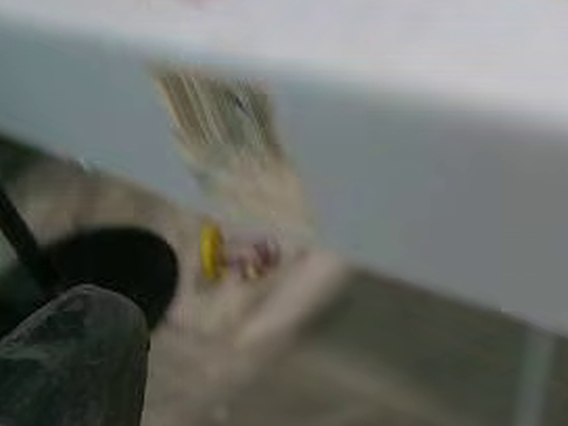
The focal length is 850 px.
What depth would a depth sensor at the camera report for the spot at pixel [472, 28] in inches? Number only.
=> 5.5
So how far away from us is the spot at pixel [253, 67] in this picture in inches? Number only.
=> 6.0
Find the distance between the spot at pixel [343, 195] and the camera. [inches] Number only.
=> 6.1
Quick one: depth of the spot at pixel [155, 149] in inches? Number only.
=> 7.6
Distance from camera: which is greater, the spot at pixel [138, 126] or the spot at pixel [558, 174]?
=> spot at pixel [138, 126]
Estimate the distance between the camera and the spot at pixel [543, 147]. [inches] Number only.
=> 4.6
